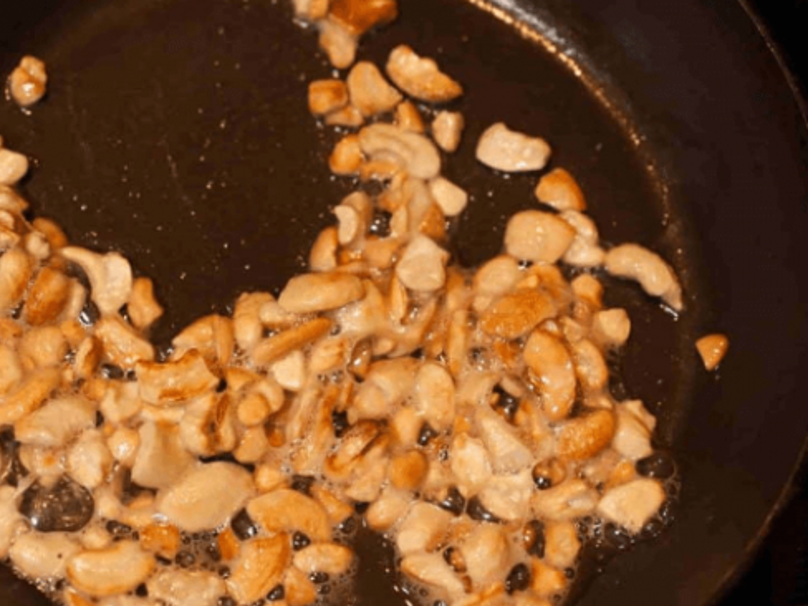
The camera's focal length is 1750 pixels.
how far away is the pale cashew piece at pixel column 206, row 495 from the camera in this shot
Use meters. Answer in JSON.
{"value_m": 0.436}

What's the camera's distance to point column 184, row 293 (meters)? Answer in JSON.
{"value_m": 0.459}

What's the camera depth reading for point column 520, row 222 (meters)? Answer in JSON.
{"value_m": 0.463}

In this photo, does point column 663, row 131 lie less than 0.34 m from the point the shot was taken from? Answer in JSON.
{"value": false}

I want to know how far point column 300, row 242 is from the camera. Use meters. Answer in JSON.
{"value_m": 0.464}

